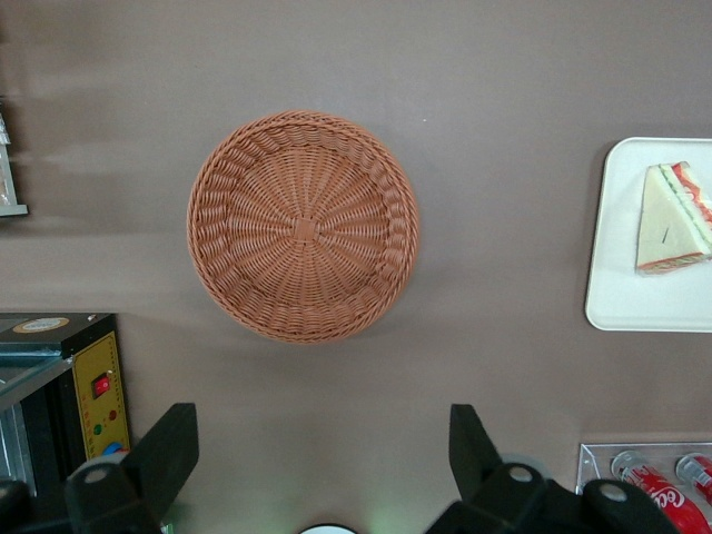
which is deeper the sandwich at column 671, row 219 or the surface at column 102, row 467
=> sandwich at column 671, row 219
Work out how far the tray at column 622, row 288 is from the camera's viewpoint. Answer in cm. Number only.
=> 60.7
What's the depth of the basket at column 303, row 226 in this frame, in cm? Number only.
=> 58.3
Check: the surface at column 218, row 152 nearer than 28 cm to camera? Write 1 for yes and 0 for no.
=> 0
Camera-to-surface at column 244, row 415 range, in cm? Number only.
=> 65.6
